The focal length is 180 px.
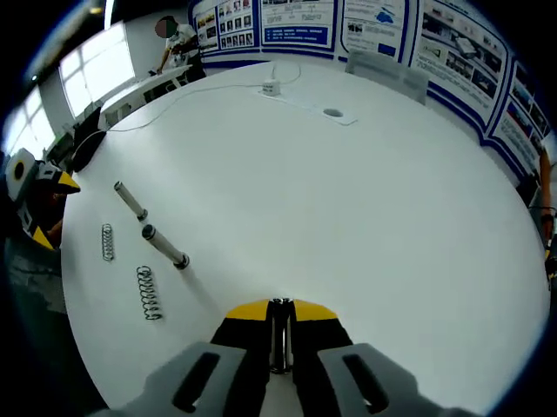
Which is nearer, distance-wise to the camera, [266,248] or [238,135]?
[266,248]

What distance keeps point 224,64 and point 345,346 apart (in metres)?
3.999

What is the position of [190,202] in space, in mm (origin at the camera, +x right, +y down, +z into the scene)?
(-105, -14, 191)

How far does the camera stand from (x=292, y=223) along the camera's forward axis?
17.6cm

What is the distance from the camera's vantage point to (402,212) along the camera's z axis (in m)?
0.184

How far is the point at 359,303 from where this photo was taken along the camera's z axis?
131 mm

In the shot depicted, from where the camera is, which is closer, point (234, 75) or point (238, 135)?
point (238, 135)

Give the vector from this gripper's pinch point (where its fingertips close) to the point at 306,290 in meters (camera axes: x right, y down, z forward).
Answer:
(0.016, -0.001, 0.014)

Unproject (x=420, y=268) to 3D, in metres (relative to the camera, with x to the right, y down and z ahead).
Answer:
(0.143, 0.055, 0.144)

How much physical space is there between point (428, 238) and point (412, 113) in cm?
48.4

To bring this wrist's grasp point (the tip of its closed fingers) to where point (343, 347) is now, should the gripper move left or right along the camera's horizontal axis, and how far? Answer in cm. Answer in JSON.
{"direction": "right", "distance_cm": 1.9}

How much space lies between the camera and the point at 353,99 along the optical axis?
1.284 ft

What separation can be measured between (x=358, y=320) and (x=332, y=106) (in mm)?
401

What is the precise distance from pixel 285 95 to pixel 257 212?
34.8cm

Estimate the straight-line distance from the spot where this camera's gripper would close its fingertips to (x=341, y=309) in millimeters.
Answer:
47

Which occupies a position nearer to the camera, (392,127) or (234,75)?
(392,127)

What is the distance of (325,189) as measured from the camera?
0.659ft

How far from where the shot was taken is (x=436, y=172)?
234 mm

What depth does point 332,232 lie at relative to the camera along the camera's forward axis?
17.0cm

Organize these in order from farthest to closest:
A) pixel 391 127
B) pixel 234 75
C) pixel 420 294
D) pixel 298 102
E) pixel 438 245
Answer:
pixel 234 75 > pixel 298 102 > pixel 391 127 > pixel 438 245 > pixel 420 294

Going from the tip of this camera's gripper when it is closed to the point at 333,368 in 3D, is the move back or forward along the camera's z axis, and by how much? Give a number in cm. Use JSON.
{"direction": "back", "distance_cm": 8.1}

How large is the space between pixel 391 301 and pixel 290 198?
0.144 m

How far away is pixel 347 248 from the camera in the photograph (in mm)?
160

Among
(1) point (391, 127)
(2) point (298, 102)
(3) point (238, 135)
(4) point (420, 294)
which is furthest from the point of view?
(2) point (298, 102)

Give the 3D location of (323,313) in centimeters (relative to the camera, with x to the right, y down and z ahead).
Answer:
(2.1, 5.0, 8.3)

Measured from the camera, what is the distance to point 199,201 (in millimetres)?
192

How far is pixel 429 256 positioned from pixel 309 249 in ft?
0.455
